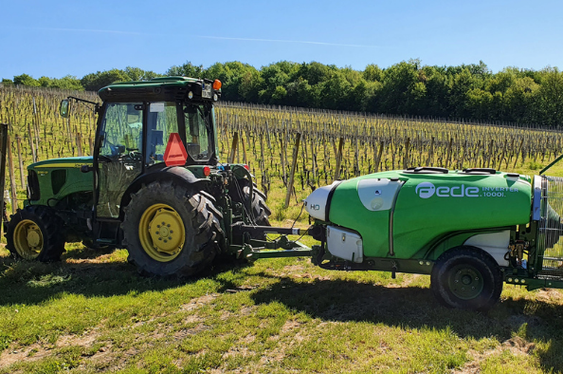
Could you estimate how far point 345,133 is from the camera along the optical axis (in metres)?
32.0

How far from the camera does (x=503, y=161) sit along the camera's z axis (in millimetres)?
27227

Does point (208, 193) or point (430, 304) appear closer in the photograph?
point (430, 304)

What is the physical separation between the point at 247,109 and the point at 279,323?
4255 cm

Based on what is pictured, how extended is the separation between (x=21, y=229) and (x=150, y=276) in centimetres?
260

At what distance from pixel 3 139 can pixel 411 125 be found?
1592 inches

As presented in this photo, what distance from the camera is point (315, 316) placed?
546 centimetres

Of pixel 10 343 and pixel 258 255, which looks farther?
pixel 258 255

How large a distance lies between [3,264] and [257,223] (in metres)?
3.74

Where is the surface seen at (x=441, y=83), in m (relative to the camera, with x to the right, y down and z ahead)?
(24.42, -15.87, 73.65)

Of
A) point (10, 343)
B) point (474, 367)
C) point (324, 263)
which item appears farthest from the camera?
point (324, 263)

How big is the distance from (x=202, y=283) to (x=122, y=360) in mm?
2018

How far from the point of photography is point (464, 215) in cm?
531

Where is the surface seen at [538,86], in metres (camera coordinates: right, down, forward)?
(36.51, -14.19, 67.63)

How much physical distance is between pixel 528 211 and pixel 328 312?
2.46 metres

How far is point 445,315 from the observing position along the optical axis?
515 centimetres

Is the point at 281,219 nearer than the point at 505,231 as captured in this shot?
No

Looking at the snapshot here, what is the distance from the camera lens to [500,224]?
5219 millimetres

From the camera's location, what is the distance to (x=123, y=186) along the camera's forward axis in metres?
7.32

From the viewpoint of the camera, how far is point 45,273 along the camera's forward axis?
7079mm

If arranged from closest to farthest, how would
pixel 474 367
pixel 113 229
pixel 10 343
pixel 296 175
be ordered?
pixel 474 367 < pixel 10 343 < pixel 113 229 < pixel 296 175

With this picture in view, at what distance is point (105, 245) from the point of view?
7.40m

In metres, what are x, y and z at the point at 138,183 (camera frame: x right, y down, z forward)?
(-1.99, -0.05, 6.96)
